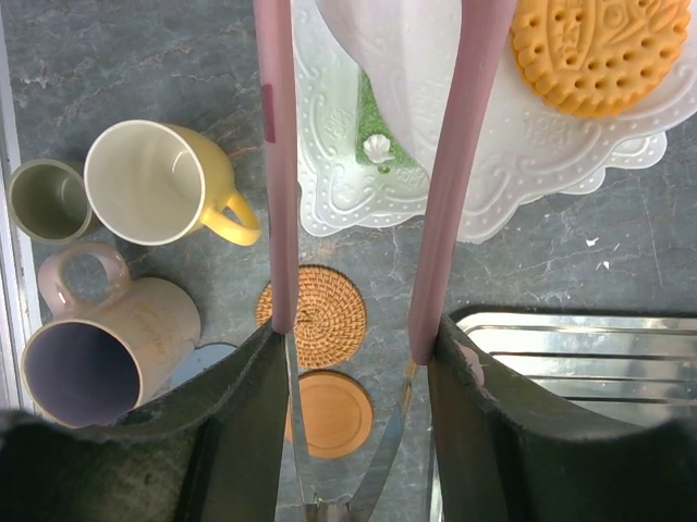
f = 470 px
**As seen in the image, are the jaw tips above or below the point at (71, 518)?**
Above

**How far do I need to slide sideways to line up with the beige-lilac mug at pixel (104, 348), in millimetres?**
Left by 216mm

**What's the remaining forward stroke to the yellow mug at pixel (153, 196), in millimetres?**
184mm

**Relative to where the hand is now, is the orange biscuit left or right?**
Right

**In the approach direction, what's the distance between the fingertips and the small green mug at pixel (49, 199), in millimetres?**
208mm

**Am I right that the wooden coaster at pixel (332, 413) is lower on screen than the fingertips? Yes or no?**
Yes

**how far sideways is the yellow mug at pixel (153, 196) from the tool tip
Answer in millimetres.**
Left by 157mm

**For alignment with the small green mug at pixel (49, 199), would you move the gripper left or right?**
Left

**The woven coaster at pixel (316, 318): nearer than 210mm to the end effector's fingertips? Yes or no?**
No

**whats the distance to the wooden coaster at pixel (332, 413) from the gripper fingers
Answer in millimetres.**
323mm

